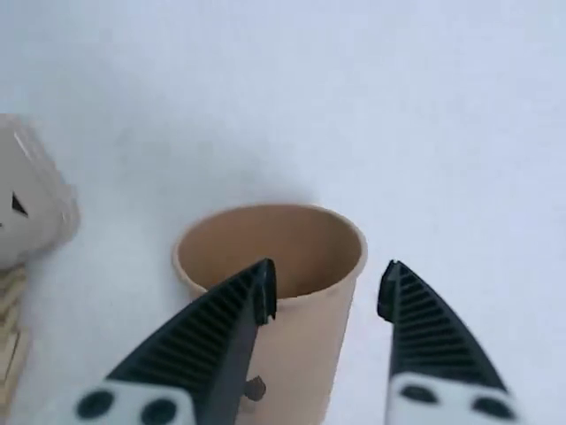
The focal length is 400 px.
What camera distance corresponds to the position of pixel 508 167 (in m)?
0.190

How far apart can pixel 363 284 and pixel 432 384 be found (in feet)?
0.423

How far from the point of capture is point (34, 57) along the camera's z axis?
187mm

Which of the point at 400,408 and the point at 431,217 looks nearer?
the point at 400,408

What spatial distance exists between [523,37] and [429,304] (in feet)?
0.461

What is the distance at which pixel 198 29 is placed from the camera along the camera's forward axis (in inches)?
7.15

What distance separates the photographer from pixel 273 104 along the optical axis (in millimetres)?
187

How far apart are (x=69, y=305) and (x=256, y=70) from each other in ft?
0.519

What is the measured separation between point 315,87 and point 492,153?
0.292 feet

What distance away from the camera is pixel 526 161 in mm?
189

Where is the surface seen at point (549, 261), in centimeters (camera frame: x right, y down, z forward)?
(12.8, 2.4, 20.0)

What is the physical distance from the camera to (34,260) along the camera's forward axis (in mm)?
211

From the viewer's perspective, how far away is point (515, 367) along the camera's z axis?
214mm

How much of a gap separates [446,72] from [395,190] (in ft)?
0.189

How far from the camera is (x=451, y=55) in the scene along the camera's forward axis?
17.9cm

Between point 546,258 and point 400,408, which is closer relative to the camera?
point 400,408

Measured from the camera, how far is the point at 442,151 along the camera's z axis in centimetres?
18.9

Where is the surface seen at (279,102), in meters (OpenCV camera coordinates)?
(-0.006, -0.052, 0.187)

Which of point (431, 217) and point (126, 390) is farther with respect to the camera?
point (431, 217)

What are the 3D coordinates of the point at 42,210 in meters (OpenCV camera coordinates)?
(-0.122, -0.001, 0.196)

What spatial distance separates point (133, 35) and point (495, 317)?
0.738 ft
